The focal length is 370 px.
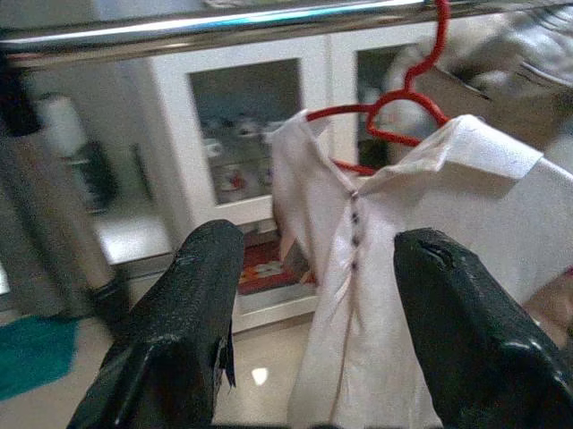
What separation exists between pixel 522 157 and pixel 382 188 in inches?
4.16

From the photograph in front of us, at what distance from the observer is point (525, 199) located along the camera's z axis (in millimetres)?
241

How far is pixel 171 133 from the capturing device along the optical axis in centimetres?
76.1

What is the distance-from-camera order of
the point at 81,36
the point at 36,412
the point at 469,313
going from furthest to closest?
1. the point at 36,412
2. the point at 81,36
3. the point at 469,313

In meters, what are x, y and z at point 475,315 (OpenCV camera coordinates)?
(0.033, 0.017, 0.063)

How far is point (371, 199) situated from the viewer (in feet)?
0.971

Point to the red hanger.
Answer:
(403,99)

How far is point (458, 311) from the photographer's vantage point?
6.7cm

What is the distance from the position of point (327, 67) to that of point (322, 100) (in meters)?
0.071

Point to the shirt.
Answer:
[378, 277]

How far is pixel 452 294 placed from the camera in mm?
69

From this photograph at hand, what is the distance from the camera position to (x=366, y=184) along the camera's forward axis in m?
0.295

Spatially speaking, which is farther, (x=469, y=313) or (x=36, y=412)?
(x=36, y=412)

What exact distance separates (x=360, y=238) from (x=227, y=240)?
0.771 ft

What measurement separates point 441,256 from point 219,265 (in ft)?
0.156

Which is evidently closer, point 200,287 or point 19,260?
point 200,287

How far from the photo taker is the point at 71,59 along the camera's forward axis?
7.57 inches

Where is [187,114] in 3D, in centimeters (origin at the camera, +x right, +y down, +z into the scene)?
(-21.5, -21.7, 75.8)

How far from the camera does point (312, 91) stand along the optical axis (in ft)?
2.639
